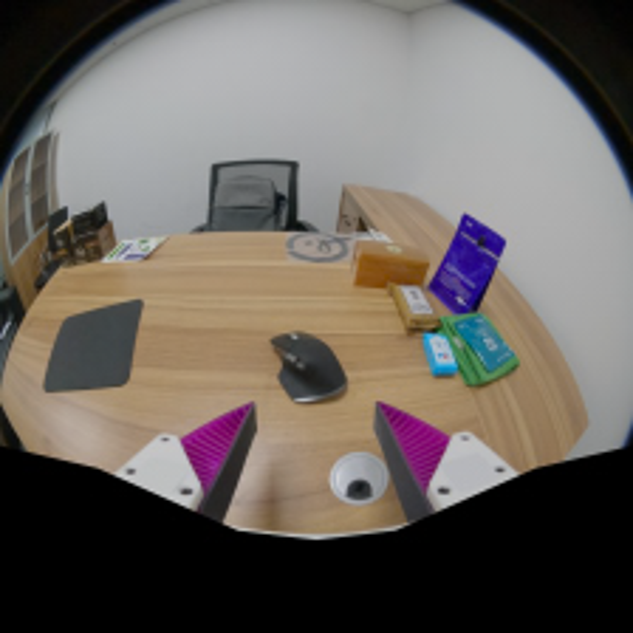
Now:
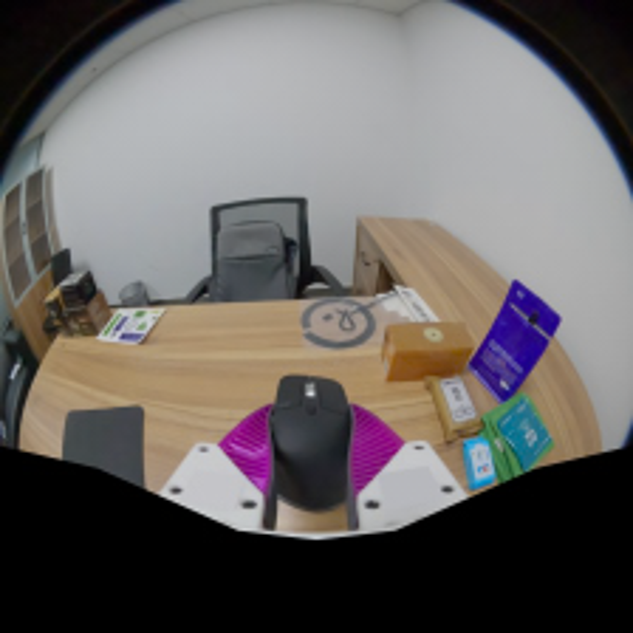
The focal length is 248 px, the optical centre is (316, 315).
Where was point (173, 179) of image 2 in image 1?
[176, 142]
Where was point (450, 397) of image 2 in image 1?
[408, 295]
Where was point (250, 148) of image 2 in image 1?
[250, 118]
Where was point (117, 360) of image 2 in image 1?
[120, 273]
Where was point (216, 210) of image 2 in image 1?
[216, 167]
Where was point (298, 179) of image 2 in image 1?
[291, 149]
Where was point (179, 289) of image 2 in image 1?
hidden
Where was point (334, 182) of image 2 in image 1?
[325, 154]
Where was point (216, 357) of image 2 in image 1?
[212, 264]
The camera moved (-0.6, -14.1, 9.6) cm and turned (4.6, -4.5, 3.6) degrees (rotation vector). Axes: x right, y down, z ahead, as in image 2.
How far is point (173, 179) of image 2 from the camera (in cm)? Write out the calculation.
Match in image 1: (176, 142)
Lens distortion: too large to triangulate
Depth by eye ~ 127.3 cm
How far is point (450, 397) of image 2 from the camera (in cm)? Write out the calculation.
Match in image 1: (408, 295)
Lens distortion: too large to triangulate
Depth by eye ~ 33.3 cm
